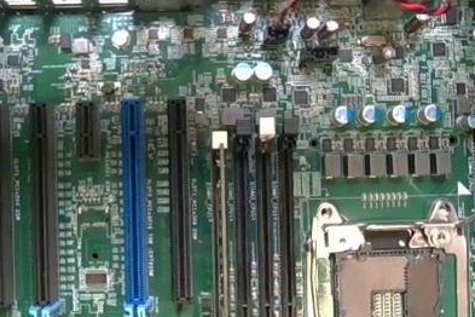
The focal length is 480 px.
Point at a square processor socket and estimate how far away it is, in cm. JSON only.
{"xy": [386, 290], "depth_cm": 22.2}
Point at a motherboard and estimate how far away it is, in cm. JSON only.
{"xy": [117, 188], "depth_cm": 22.1}
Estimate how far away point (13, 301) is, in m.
0.217
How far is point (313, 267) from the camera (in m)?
0.221
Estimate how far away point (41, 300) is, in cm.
21.1
